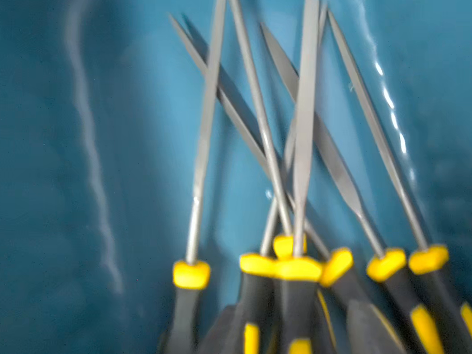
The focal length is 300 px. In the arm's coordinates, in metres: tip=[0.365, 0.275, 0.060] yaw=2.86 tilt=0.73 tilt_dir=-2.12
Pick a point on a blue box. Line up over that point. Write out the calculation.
Blue box: pixel (23, 82)
Going straight down, the gripper lands at: (272, 300)
Error right in the picture ~ -0.088 m
Error up in the picture ~ 0.067 m
Picture right, in the arm's axes = (cos(yaw), sin(yaw)) = (cos(2.86), sin(2.86)) = (-0.961, 0.278)
Picture up, in the arm's axes = (-sin(yaw), cos(yaw)) = (-0.278, -0.961)
Move = error right * picture right + error up * picture up = -0.088 * (-0.961, 0.278) + 0.067 * (-0.278, -0.961) = (0.066, -0.089) m
Target = tip + move = (0.365, 0.275) + (0.066, -0.089) = (0.431, 0.186) m
Distance to move = sqrt(0.066**2 + (-0.089)**2) = 0.111 m
Lined up before the move (within 0.02 m)? 0.111 >= 0.02, so no
